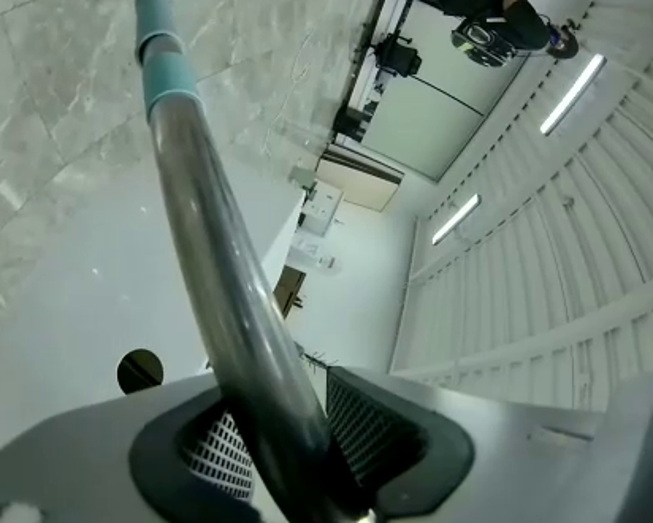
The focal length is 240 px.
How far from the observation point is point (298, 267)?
4395 millimetres

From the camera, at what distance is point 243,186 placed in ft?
2.324

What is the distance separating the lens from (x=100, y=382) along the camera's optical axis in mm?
348

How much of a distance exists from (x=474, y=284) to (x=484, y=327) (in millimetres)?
733

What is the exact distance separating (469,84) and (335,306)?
4.731 m

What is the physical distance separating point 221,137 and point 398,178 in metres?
4.730

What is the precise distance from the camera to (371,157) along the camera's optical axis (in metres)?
5.110

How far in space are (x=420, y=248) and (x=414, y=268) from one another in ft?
1.912

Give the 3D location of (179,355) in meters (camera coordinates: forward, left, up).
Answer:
(0.438, 0.310, -0.208)

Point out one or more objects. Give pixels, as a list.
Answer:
- teal-and-silver flat mop (179, 151)

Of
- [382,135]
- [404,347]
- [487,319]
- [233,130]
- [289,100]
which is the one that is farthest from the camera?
[382,135]

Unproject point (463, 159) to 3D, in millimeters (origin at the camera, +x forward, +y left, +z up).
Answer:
(4432, -2865, 2065)

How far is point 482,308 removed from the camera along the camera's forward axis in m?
2.861

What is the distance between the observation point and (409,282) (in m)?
4.801

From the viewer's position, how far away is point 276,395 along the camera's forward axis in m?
0.081

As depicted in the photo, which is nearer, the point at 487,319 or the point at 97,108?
the point at 97,108

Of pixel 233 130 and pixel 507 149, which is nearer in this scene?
pixel 233 130

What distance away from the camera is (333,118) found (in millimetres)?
4081
